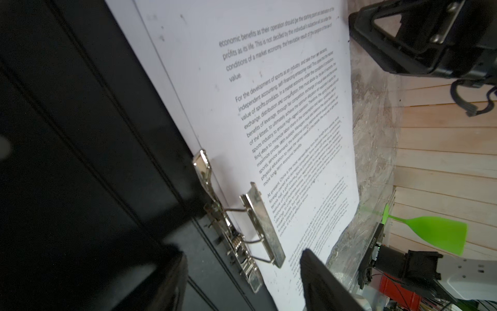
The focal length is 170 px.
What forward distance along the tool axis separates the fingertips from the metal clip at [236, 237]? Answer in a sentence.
The remaining forward travel before the fingers are even with the metal clip at [236, 237] is 2.0 centimetres.
